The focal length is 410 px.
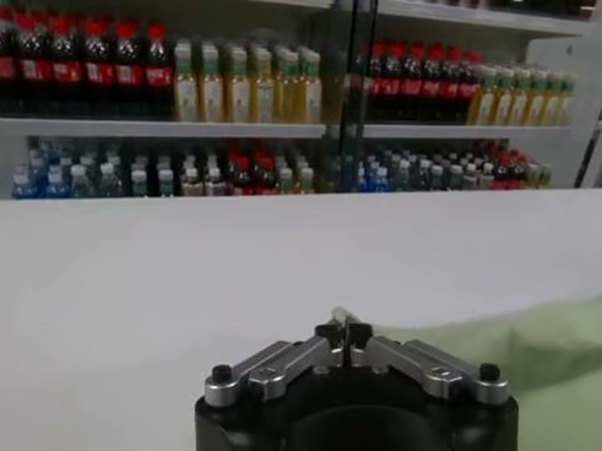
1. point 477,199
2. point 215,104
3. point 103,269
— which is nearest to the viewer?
point 103,269

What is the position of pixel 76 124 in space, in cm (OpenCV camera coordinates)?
(-57.1, -25.7, 105.4)

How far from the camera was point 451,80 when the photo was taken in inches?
51.19

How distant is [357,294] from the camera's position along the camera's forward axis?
354mm

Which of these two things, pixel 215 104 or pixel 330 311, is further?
pixel 215 104

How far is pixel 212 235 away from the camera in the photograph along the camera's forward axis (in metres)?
0.428

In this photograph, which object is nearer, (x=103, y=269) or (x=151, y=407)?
(x=151, y=407)

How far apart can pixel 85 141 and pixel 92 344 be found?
1199 millimetres

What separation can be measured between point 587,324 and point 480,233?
0.533ft

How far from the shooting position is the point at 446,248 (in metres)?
0.441

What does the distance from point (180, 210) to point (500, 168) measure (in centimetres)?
134.6

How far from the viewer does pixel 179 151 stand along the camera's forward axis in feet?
4.508

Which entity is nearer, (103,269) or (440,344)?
(440,344)

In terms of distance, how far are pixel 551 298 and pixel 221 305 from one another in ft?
0.994

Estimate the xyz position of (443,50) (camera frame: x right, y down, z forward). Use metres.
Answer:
(0.470, -0.576, 1.320)

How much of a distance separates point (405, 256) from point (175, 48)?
0.935 meters

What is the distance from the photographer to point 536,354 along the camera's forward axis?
300 mm

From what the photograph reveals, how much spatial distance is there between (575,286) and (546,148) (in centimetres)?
150.7

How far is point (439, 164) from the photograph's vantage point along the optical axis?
1495 millimetres

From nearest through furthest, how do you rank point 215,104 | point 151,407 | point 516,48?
1. point 151,407
2. point 215,104
3. point 516,48

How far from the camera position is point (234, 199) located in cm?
51.4

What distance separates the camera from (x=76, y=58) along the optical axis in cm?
102.2

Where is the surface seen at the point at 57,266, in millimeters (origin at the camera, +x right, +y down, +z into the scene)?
(-213, 36, 360)
